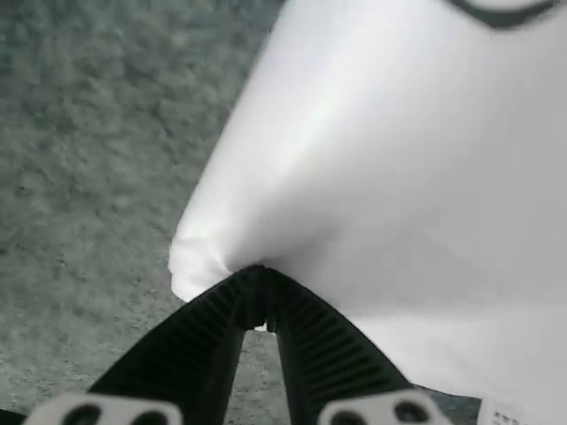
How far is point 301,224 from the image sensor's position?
11.2 cm

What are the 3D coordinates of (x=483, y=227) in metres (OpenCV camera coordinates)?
(0.055, 0.004, 0.114)

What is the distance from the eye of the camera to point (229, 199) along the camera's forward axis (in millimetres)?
115

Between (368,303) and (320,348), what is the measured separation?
0.145ft

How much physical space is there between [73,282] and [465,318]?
5.53 inches

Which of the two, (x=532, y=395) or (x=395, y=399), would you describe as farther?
(x=532, y=395)

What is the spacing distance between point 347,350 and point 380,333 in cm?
5.4

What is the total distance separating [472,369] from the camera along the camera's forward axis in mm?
162

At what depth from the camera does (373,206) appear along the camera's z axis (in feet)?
0.369

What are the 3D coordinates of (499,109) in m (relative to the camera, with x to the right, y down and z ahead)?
(0.047, -0.024, 0.092)

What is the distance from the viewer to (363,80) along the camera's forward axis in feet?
0.296

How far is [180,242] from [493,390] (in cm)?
14.4

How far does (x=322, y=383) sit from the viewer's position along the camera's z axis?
8.6cm

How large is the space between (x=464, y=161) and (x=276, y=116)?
0.049 meters

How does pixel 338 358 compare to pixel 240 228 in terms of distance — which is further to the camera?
pixel 240 228

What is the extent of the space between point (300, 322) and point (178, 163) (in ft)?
0.176

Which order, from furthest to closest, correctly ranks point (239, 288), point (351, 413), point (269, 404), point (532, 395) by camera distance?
point (269, 404), point (532, 395), point (239, 288), point (351, 413)

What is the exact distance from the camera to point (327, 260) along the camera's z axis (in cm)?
12.1

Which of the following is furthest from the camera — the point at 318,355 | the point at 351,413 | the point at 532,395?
the point at 532,395

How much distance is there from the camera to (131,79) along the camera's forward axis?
9.4 centimetres

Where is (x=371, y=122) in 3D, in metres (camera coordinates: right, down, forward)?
(0.019, -0.022, 0.097)

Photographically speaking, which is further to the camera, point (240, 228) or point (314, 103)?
point (240, 228)

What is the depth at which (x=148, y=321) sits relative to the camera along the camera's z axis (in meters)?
0.157
